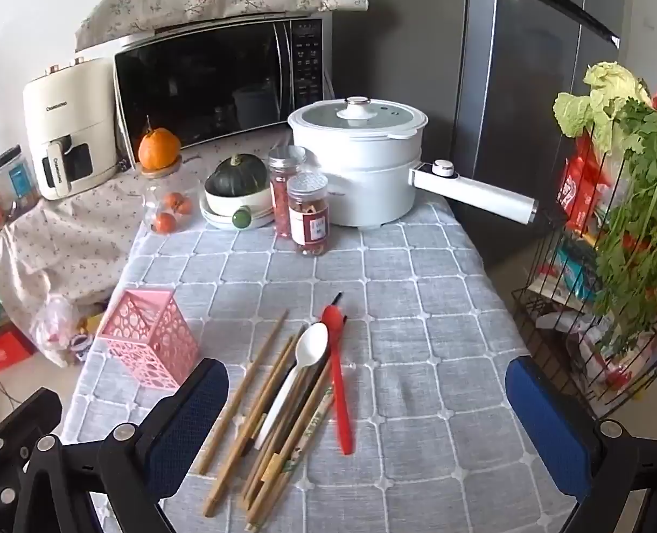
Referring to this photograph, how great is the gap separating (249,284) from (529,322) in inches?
18.98

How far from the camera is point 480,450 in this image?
0.262 metres

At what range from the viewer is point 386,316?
415mm

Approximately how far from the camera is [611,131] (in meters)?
0.241

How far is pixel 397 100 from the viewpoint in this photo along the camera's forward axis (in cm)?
73.2

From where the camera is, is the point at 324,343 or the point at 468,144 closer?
the point at 324,343

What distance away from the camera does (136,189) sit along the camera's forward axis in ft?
2.120

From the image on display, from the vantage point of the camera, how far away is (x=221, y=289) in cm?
46.6

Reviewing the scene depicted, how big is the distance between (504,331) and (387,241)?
239 millimetres

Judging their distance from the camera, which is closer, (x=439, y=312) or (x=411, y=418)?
(x=411, y=418)

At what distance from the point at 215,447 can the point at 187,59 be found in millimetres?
642

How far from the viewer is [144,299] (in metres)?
0.337

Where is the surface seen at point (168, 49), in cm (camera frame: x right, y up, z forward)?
(-32.1, 40.7, 48.0)

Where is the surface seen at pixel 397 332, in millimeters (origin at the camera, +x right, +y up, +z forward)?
(84, -81, 394)

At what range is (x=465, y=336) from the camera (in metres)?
0.376

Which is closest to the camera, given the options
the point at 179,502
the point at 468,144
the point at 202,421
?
the point at 202,421

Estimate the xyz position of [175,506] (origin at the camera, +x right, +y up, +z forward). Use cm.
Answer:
(-15.8, -22.9, 23.4)

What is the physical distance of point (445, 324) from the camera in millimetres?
395

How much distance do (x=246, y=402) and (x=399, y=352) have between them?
18.4 cm

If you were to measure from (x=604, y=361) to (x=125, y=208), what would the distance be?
0.953m

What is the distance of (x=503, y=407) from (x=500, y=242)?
0.664 meters

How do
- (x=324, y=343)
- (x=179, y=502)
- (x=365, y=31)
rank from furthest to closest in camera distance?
(x=365, y=31)
(x=324, y=343)
(x=179, y=502)

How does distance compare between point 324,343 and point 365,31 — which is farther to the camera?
point 365,31
